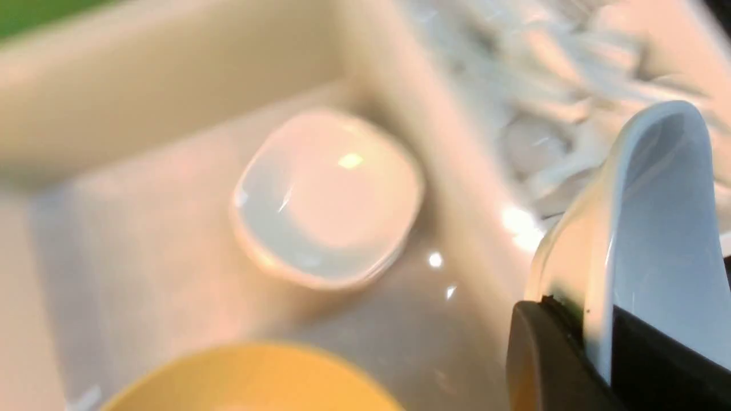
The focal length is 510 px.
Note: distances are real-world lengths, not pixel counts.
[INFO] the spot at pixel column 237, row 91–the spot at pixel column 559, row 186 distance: 11.3 in.
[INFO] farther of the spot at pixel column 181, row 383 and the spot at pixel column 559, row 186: The spot at pixel column 559, row 186.
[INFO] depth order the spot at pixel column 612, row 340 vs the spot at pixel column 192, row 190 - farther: The spot at pixel column 192, row 190.
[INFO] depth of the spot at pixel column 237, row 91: 18.1 in.
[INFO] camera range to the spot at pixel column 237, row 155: 18.7 in.
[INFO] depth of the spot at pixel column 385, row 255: 14.1 in.
